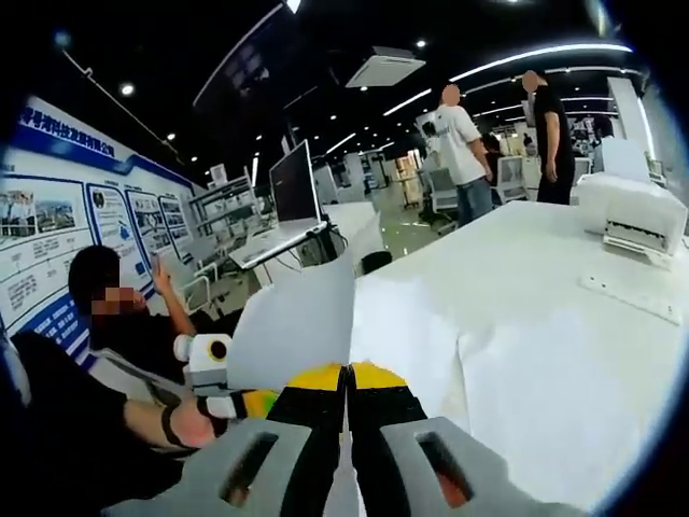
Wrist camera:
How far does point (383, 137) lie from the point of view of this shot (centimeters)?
468.8 centimeters
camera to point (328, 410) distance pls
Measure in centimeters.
6.8 centimeters
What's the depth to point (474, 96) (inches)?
151.8 inches
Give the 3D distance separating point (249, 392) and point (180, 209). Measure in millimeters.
4411 millimeters
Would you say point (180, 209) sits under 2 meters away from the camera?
no
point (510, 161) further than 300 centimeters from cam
no
